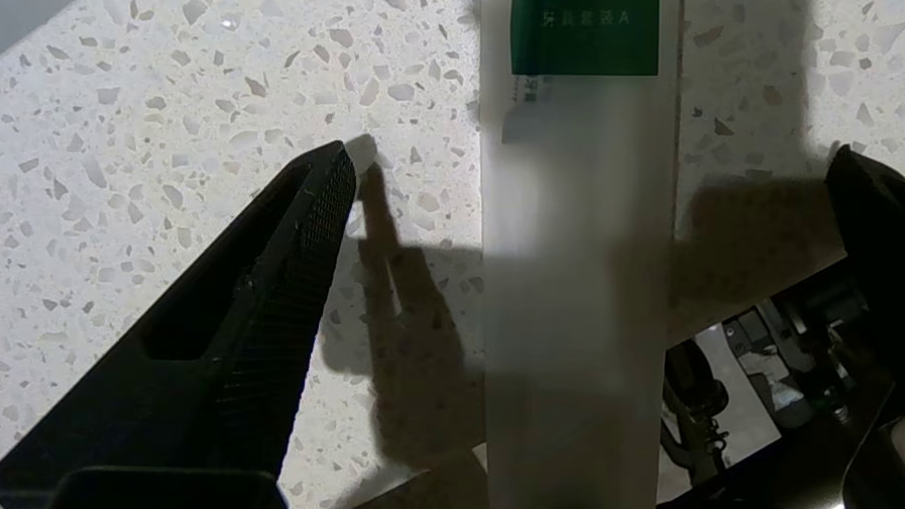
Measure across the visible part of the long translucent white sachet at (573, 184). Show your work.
Real span ≈ 3.8 cm
Opposite edges: (482, 184), (674, 184)
Span in the image = 674 - 482 = 192 px
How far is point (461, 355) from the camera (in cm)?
14.5
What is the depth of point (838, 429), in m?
0.309
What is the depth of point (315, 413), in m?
0.150
